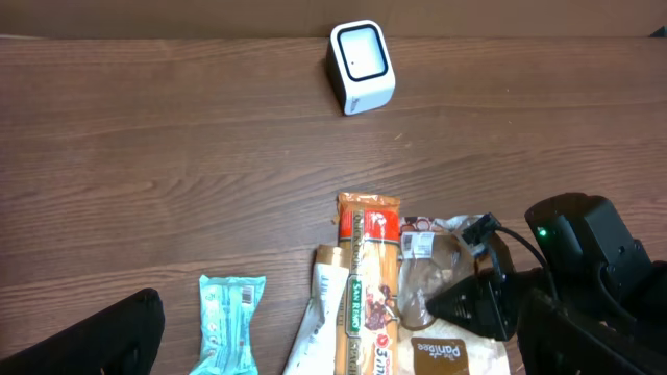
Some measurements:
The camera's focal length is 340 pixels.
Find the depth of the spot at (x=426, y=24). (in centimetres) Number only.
64.0
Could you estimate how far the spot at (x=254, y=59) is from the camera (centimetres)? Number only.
58.5
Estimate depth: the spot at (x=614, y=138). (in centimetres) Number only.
67.4
